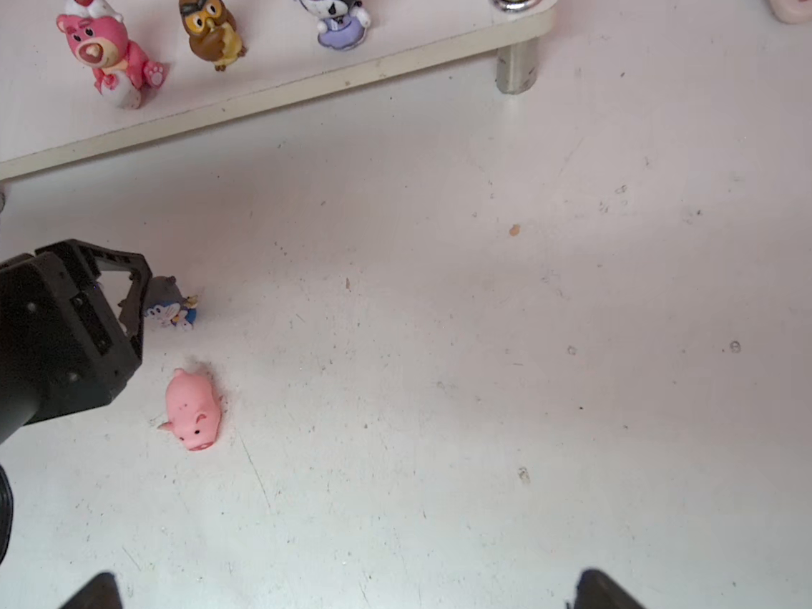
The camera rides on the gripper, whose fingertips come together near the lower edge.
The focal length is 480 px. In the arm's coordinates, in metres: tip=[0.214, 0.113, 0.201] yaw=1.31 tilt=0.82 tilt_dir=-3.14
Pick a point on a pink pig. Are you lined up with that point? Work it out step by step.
Pink pig: pixel (193, 404)
Going straight down, the gripper lands at: (440, 534)
Gap right in the image: about -0.152 m
Gap up in the image: about 0.071 m
Image right, in the arm's axes = (cos(yaw), sin(yaw)) = (cos(1.31), sin(1.31)) = (0.258, 0.966)
Image up, in the arm's axes = (-sin(yaw), cos(yaw)) = (-0.966, 0.258)
Move = gap right * image right + gap up * image up = -0.152 * (0.258, 0.966) + 0.071 * (-0.966, 0.258) = (-0.108, -0.129) m
Goal = tip + move = (0.214, 0.113) + (-0.108, -0.129) = (0.106, -0.016) m
Length of the move = sqrt((-0.108)^2 + (-0.129)^2) = 0.168 m
Lined up (within 0.02 m)? 0.168 >= 0.02, so no
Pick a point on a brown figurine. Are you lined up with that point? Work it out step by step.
Brown figurine: pixel (212, 28)
Going straight down, the gripper lands at: (440, 534)
Gap right in the image: about -0.111 m
Gap up in the image: about 0.270 m
Image right, in the arm's axes = (cos(yaw), sin(yaw)) = (cos(1.31), sin(1.31)) = (0.258, 0.966)
Image up, in the arm's axes = (-sin(yaw), cos(yaw)) = (-0.966, 0.258)
Move = gap right * image right + gap up * image up = -0.111 * (0.258, 0.966) + 0.270 * (-0.966, 0.258) = (-0.289, -0.038) m
Goal = tip + move = (0.214, 0.113) + (-0.289, -0.038) = (-0.075, 0.075) m
Length of the move = sqrt((-0.289)^2 + (-0.038)^2) = 0.291 m
Lined up (within 0.02 m)? 0.291 >= 0.02, so no
